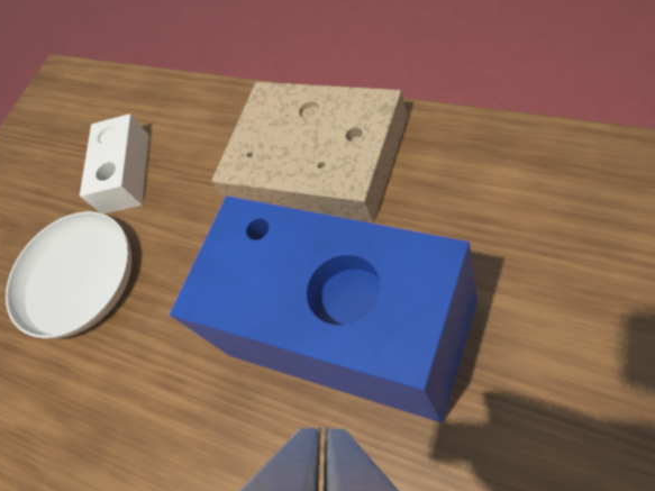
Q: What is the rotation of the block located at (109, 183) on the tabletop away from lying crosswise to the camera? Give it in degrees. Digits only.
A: 86
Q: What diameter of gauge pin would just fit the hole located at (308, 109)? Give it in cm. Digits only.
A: 1.6
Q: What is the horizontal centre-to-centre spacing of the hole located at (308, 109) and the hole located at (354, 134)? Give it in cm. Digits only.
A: 4.5
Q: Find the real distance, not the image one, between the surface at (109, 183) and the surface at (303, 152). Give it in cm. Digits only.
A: 15.8
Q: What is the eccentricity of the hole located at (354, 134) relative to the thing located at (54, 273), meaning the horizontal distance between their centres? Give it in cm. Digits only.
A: 23.9
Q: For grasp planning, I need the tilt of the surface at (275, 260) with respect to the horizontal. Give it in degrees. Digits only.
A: 0
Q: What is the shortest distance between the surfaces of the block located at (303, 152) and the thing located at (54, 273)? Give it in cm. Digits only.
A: 7.9
